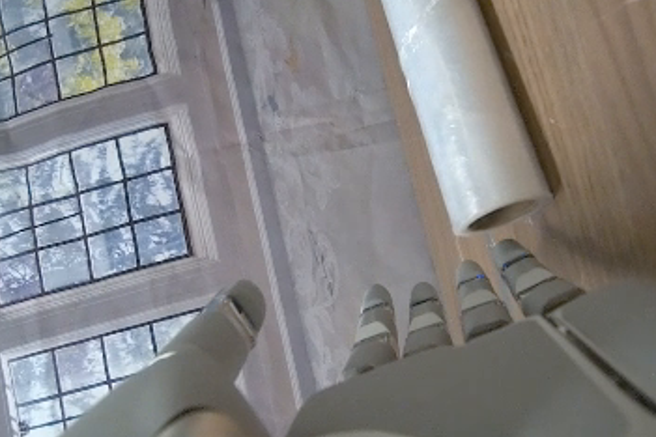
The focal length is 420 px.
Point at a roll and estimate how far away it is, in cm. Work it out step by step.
Pixel: (494, 187)
Endpoints: (404, 72), (490, 44)
Size in pixels = √((490 − 404)² + (72 − 44)²) = 90 px
Actual size ≈ 4.0 cm
Distance from the camera = focal length × actual size ÷ size in pixels = 420 × 4.0 ÷ 90 = 18.7 cm
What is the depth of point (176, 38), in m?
0.557
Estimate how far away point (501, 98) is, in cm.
18.5
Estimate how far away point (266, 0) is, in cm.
56.7
